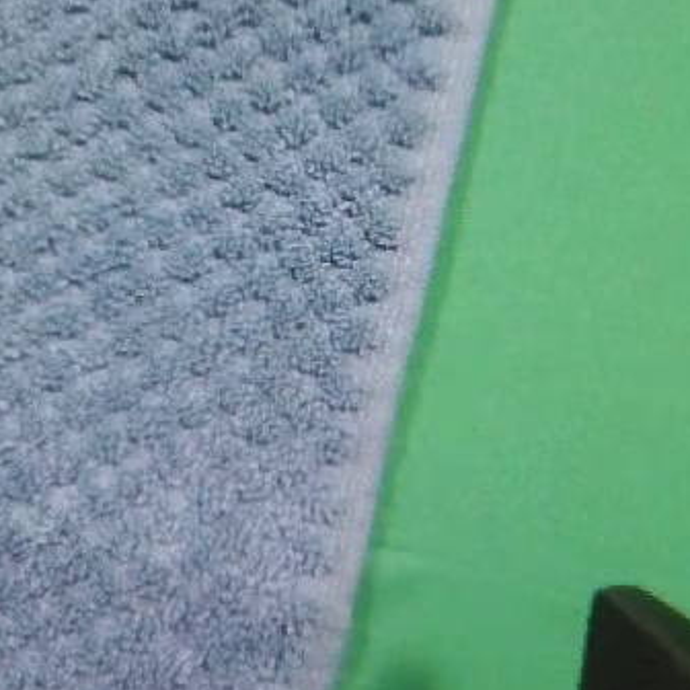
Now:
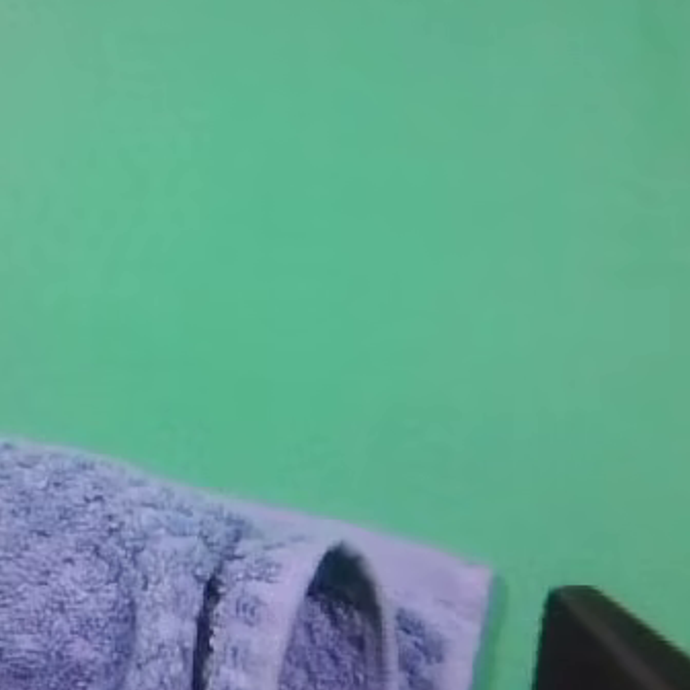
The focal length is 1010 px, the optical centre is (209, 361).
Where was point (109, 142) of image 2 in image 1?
out of view
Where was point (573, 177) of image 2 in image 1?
out of view
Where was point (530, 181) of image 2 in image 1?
out of view
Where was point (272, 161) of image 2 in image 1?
out of view
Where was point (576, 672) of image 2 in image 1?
on the gripper
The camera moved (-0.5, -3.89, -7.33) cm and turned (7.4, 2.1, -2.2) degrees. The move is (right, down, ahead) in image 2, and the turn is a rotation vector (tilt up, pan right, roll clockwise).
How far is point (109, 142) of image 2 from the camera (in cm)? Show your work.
In image 1: out of view, so can't triangulate
Depth ≈ 26.1 cm
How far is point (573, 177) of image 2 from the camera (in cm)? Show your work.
In image 1: out of view, so can't triangulate
Depth ≈ 26.2 cm
